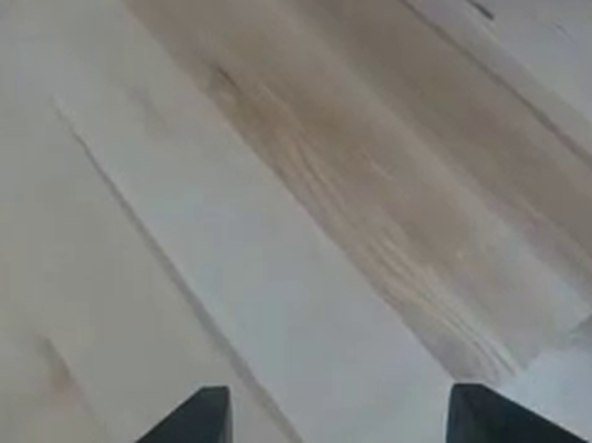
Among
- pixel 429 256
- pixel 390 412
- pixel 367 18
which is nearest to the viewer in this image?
pixel 390 412

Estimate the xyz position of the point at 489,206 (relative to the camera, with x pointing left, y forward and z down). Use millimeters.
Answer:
(-58, 248, -4)

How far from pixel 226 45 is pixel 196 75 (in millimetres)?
16

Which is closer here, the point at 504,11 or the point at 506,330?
the point at 506,330

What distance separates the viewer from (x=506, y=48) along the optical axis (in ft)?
0.91

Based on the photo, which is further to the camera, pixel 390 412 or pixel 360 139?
pixel 360 139

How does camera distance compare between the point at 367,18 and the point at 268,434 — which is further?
the point at 367,18

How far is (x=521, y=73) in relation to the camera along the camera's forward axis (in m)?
0.27

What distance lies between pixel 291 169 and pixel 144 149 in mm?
52

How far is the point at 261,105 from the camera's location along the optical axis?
0.911ft

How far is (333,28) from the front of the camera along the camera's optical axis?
290 mm

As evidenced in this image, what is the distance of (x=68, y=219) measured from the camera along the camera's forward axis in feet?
0.87

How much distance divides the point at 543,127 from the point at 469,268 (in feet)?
0.18

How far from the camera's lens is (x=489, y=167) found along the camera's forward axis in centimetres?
25.5

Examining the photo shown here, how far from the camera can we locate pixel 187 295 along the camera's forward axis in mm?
246

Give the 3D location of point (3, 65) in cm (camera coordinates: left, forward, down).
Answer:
(11.0, 30.2, -5.8)

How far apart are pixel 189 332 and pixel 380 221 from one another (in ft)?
0.22

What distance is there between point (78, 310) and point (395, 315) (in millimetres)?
97

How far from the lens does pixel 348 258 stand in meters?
0.24

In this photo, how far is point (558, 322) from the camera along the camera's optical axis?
227 mm

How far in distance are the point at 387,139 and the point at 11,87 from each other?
0.14 meters

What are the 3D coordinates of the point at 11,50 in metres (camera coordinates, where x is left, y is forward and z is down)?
(0.108, 0.306, -0.064)

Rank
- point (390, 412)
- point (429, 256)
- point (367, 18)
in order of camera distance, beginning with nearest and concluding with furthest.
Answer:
point (390, 412), point (429, 256), point (367, 18)
